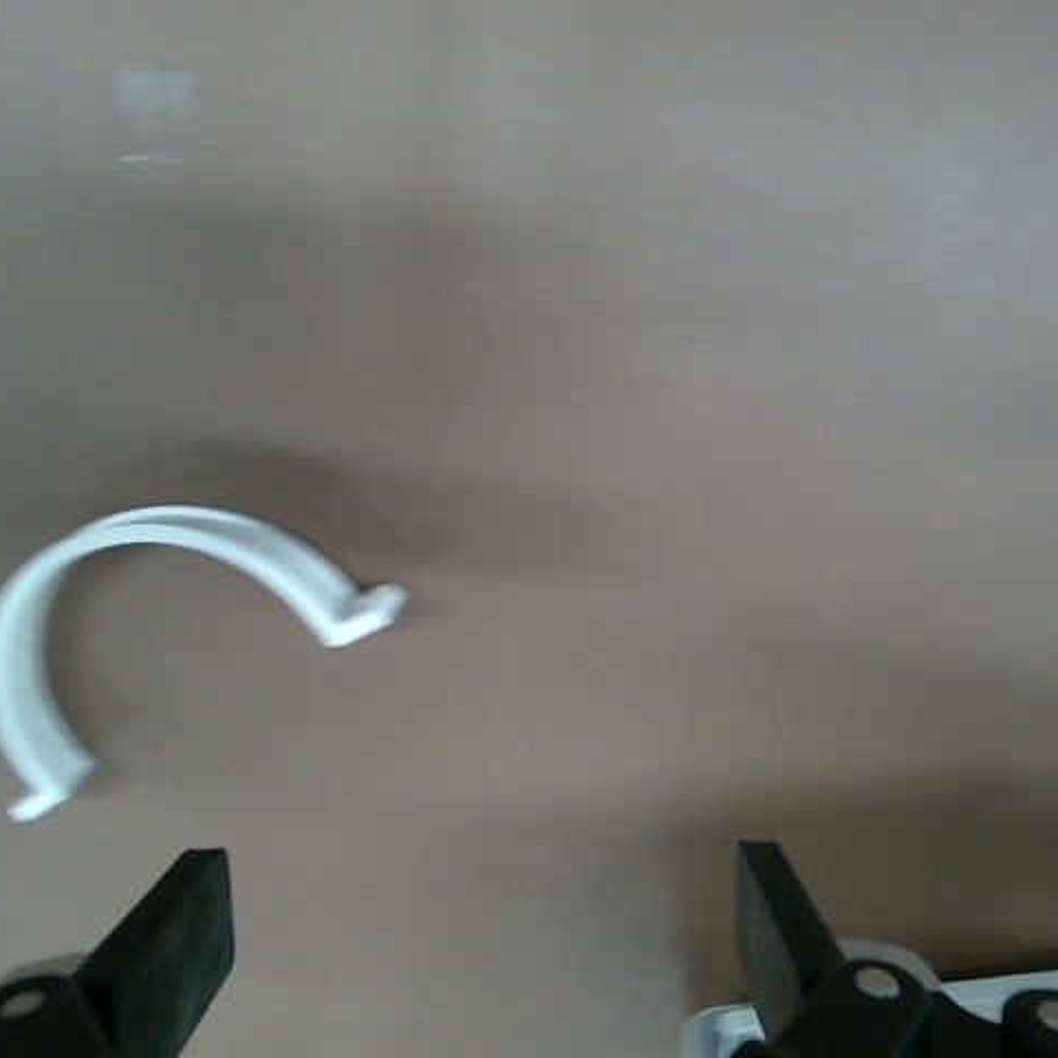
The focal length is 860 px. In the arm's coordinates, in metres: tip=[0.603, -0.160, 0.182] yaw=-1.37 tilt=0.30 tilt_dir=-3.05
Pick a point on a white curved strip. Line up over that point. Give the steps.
White curved strip: at (311, 585)
Where the gripper would land: (531, 514)
Offset right in the image: about -0.087 m
Offset up in the image: about -0.024 m
Image right, in the arm's axes = (cos(yaw), sin(yaw)) = (cos(-1.37), sin(-1.37)) = (0.199, -0.980)
Image up, in the arm's axes = (-sin(yaw), cos(yaw)) = (0.980, 0.199)
Move = offset right * image right + offset up * image up = -0.087 * (0.199, -0.980) + (-0.024) * (0.980, 0.199) = (-0.041, 0.080) m
Goal = tip + move = (0.603, -0.160) + (-0.041, 0.080) = (0.562, -0.080) m
Length of the move = sqrt((-0.041)^2 + 0.080^2) = 0.090 m
Lined up to begin with (within 0.02 m)? 0.090 >= 0.02, so no
